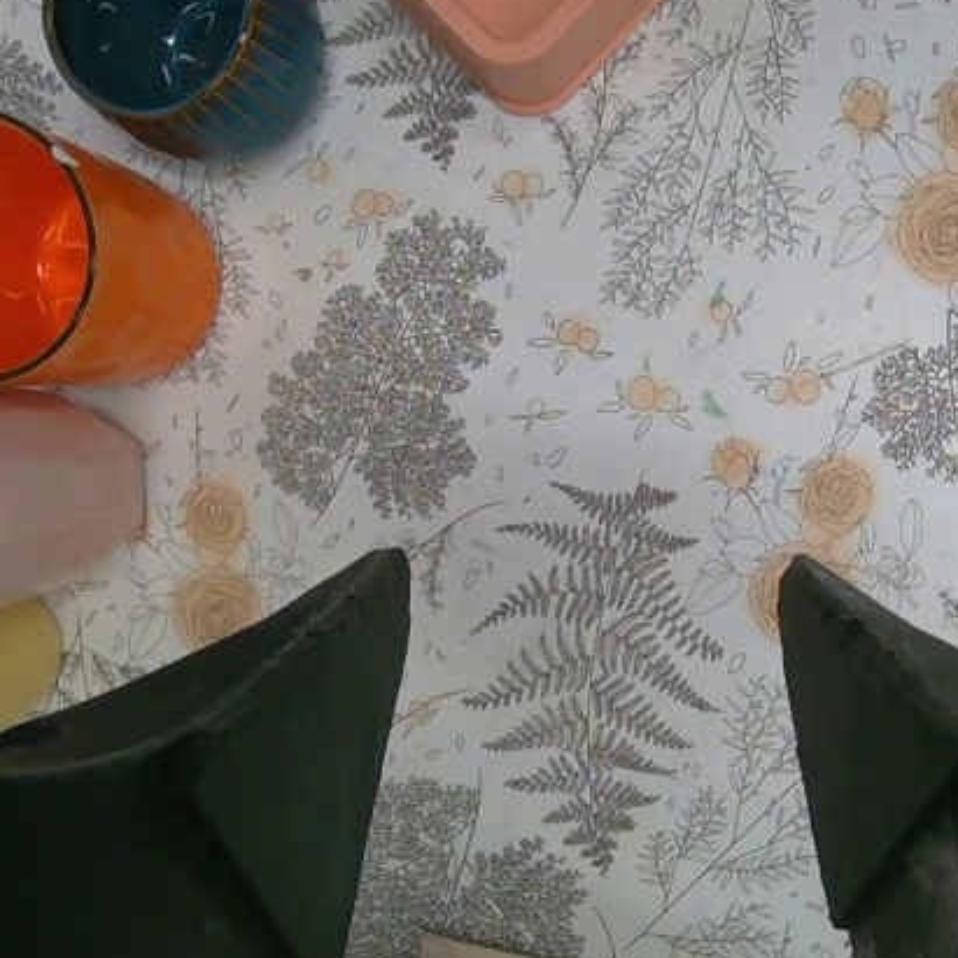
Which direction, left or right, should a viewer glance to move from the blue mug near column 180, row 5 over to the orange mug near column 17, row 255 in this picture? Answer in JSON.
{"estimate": "left"}
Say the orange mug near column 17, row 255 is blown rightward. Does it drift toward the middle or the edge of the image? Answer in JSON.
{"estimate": "the middle"}
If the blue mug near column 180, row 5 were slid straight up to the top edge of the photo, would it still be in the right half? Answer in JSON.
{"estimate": "no"}
